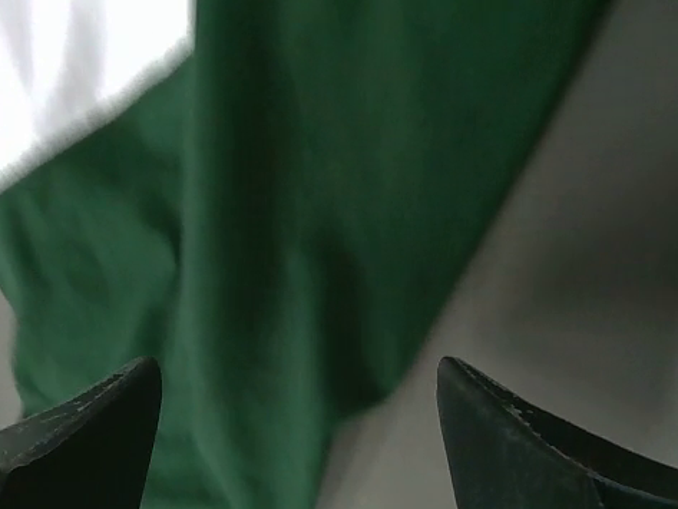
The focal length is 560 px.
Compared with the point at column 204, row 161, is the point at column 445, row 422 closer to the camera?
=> Yep
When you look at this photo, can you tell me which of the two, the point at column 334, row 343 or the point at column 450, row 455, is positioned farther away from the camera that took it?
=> The point at column 334, row 343
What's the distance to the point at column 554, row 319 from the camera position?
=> 15.2 centimetres
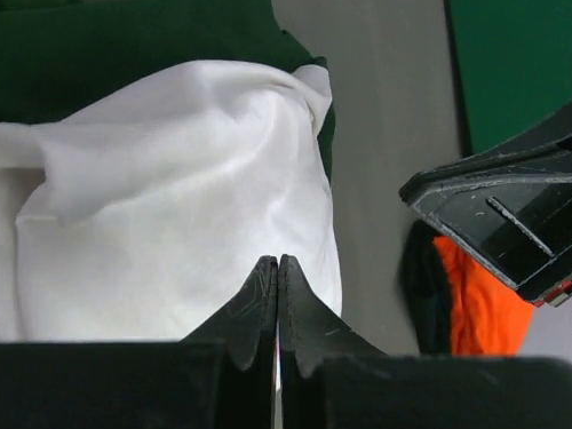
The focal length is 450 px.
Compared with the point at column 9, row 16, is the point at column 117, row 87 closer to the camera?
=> Nope
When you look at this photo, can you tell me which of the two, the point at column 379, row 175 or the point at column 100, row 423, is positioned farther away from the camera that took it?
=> The point at column 379, row 175
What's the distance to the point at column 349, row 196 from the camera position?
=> 40.2 centimetres
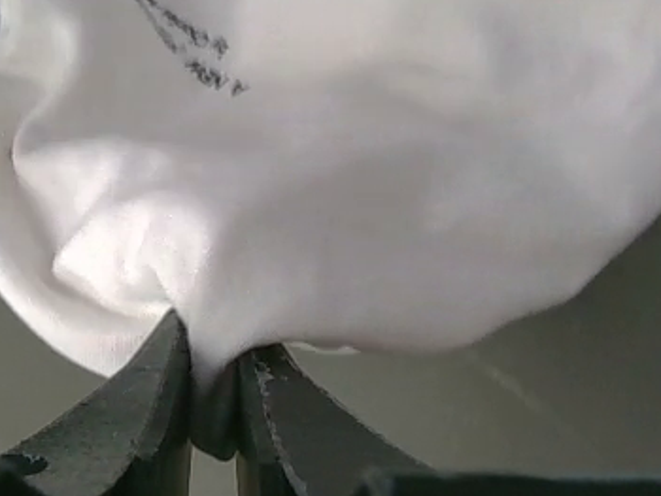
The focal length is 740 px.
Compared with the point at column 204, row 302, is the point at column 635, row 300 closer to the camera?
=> Nope
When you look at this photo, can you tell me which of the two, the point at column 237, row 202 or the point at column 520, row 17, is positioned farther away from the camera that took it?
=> The point at column 520, row 17
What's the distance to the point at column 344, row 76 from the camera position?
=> 20.4 centimetres
